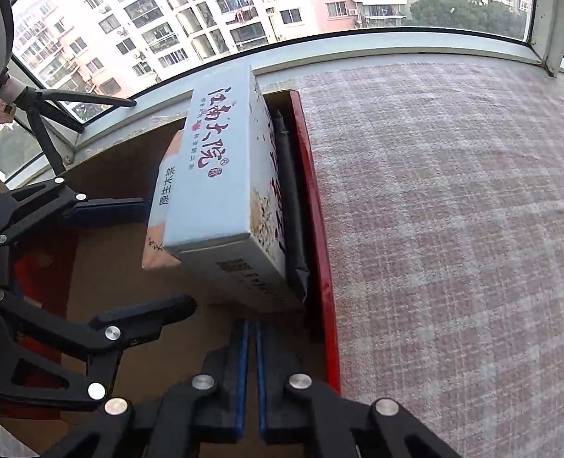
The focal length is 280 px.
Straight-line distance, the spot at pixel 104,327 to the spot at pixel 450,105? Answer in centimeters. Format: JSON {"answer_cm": 36.3}
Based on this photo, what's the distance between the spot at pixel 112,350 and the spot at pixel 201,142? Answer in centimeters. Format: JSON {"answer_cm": 10.1}
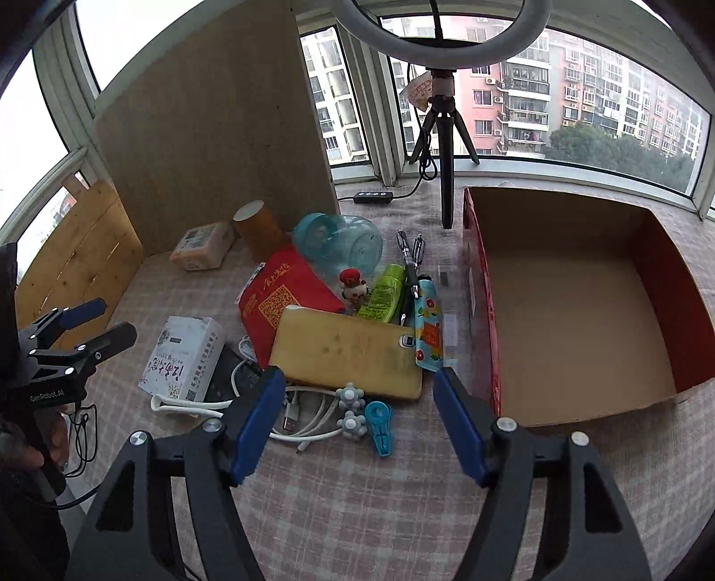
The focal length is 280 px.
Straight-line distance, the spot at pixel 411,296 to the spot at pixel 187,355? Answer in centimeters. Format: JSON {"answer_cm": 26.7}
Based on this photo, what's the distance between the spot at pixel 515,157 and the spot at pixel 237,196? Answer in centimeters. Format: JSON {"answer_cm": 51.6}
